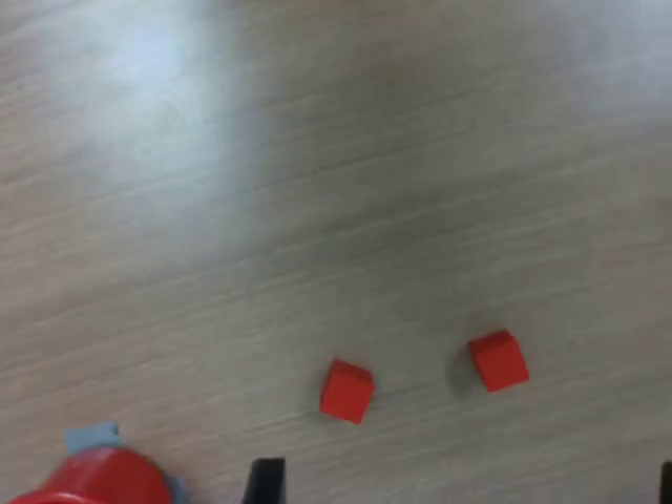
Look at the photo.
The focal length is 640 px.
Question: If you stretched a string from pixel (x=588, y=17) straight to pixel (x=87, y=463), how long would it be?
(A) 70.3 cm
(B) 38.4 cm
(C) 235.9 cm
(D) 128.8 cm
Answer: B

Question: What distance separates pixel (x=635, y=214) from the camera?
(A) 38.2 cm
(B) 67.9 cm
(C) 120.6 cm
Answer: A

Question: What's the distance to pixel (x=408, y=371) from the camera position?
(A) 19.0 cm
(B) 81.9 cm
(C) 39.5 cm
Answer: C

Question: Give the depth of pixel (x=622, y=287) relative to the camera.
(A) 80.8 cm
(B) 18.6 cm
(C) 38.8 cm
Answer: C

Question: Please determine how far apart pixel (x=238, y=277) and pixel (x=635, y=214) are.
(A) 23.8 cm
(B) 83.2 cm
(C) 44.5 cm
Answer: A

